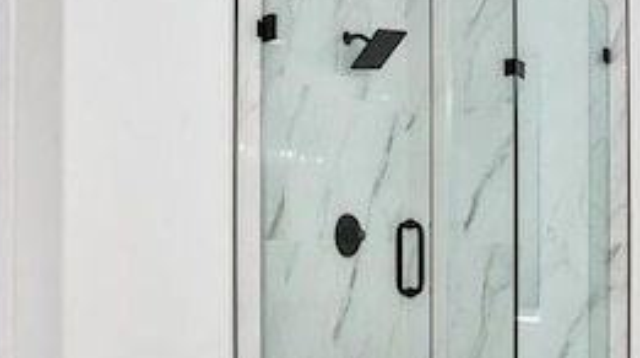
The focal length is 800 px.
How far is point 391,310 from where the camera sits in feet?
10.1

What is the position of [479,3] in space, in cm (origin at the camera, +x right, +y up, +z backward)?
(50, 54, -254)

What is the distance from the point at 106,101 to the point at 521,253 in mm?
1304

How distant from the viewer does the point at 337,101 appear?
3.04 metres

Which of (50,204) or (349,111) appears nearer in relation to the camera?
(50,204)

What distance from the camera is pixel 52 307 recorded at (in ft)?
7.32

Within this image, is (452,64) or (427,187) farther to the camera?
(427,187)

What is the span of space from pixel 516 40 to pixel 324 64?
802 millimetres

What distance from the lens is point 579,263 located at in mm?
2874

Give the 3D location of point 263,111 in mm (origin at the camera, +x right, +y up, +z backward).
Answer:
(-197, 234, -2911)

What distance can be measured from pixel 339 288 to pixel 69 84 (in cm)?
123

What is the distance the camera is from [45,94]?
7.58ft

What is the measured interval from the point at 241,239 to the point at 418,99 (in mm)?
950

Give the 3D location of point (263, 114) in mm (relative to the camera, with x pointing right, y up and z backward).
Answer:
(-197, 225, -2910)

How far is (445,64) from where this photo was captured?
3166 millimetres

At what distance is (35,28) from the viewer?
7.76 ft

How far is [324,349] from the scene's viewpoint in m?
2.92

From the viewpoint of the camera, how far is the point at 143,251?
7.99 feet

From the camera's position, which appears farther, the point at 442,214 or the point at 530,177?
the point at 442,214

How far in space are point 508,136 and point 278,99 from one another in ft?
2.92

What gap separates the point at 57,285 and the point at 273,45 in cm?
118
